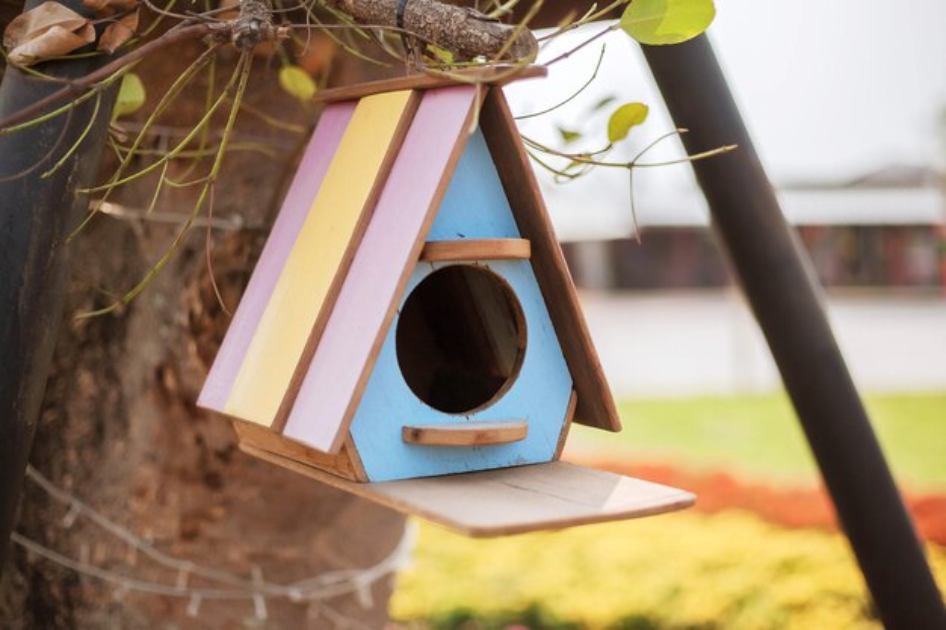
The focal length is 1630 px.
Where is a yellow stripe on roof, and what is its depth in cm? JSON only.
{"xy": [316, 260], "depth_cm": 84.1}
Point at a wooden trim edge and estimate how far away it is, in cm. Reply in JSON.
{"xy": [434, 80], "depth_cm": 79.8}
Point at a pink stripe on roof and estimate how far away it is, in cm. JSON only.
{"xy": [380, 271], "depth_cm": 78.8}
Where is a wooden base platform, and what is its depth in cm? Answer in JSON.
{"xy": [513, 499], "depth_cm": 75.1}
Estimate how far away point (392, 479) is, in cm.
79.8
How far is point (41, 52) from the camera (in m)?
0.77
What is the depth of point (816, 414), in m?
1.05
